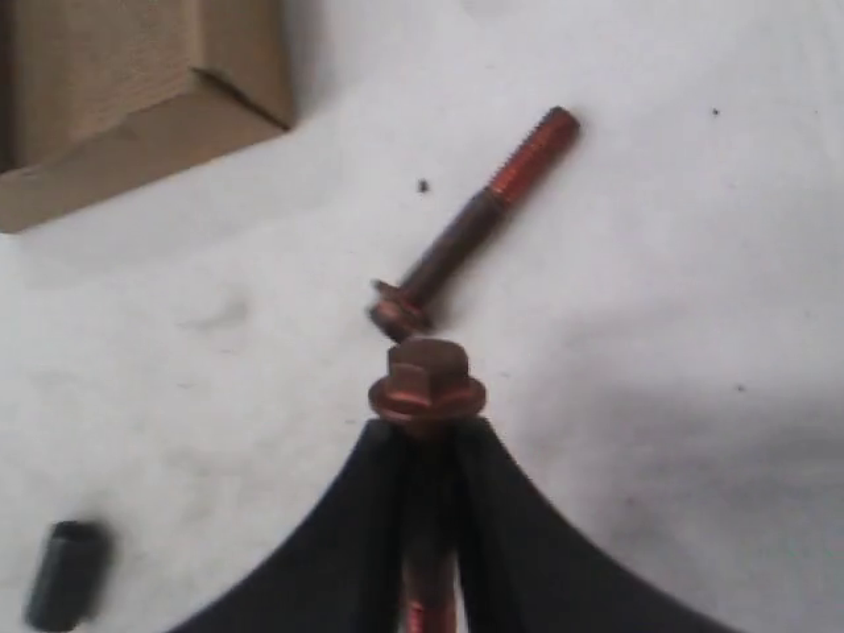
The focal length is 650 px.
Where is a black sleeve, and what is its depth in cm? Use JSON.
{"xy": [66, 574], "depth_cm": 17.9}
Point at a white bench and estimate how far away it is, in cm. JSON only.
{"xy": [686, 331], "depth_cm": 12.9}
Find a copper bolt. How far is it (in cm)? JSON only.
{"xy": [425, 383], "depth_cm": 11.0}
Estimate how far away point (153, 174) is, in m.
0.178
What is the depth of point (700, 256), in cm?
12.9
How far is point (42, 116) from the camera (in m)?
0.188
